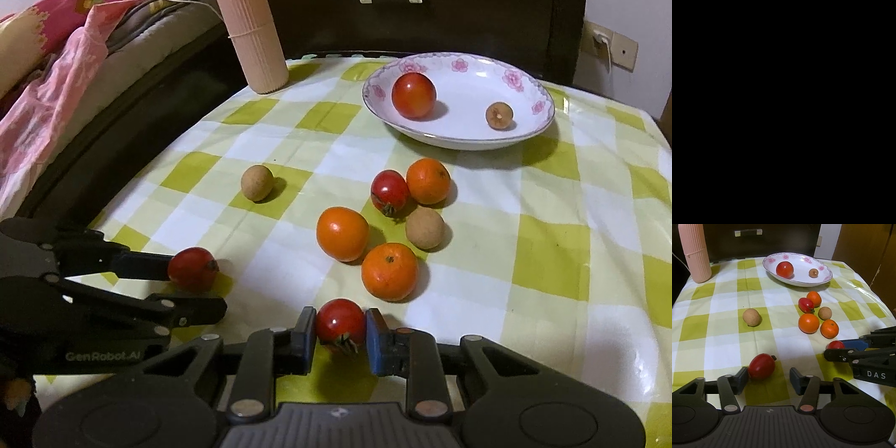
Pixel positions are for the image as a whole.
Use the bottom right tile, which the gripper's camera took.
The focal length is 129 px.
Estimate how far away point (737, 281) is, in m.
0.289
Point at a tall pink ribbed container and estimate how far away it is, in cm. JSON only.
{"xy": [695, 253], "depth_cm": 21.1}
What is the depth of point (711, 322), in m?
0.215
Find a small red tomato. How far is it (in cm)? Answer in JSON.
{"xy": [835, 345], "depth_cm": 17.1}
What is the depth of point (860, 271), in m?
0.611
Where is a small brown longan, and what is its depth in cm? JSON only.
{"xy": [813, 273], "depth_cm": 28.9}
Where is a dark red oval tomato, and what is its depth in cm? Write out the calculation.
Position in the image: (761, 369)
Endpoints: (759, 380), (764, 353)
Apparent size = √((764 - 759)² + (380 - 353)²) = 27 px
Physical size ≈ 3.4 cm
Depth = focal length · physical size / apparent size = 129 · 3.4 / 27 = 16.2 cm
